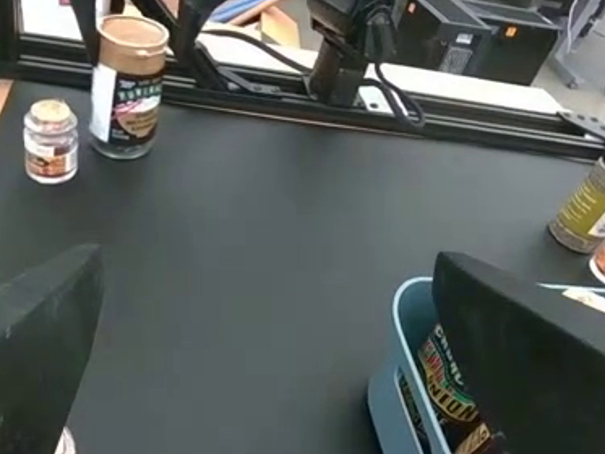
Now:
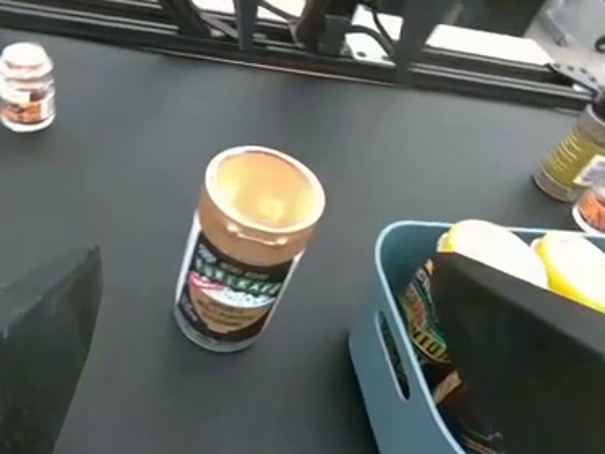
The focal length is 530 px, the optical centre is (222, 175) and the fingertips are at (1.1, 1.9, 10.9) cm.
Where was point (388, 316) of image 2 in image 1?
[407, 373]
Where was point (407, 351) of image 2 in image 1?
[428, 411]
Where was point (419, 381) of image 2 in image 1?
[441, 445]
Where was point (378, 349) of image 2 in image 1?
[398, 405]
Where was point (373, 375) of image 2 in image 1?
[393, 432]
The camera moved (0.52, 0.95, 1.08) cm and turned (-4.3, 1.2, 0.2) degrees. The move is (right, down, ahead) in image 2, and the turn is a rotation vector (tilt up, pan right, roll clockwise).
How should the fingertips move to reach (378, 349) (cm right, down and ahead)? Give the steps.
Match in image 1: (398, 405)
Lens distortion: small, but the parallax is too slight for a reliable depth
Depth by eye ≈ 27.9 cm
Right of the camera = (x - centre x) * depth / focal length = (378 - 222) * 27.9 / 530 = 8.2 cm
Down from the camera = (y - centre y) * depth / focal length = (349 - 175) * 27.9 / 530 = 9.2 cm
From the fingertips = (right, down, depth) - fingertips = (8.2, 9.2, 27.9) - (1.1, 1.9, 10.9) = (7.1, 7.3, 17.0) cm
Would the fingertips close on that exact spot? no
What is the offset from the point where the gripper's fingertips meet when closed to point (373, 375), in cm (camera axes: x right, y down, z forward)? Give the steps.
Match in image 1: (393, 432)
Lens distortion: small
Without the rotation = (393, 432) rotated by (4.3, -1.2, -0.2) degrees = (376, 383)
Shift in y = 383 - 375 = 8 px, too small to triangulate
Depth by eye ≈ 28.3 cm
Right of the camera ≈ 8.2 cm
Down from the camera ≈ 10.8 cm
From the fingertips = (right, down, depth) - fingertips = (8.2, 10.8, 28.3) - (1.1, 1.9, 10.9) = (7.1, 8.9, 17.4) cm
Would the fingertips close on that exact spot? no
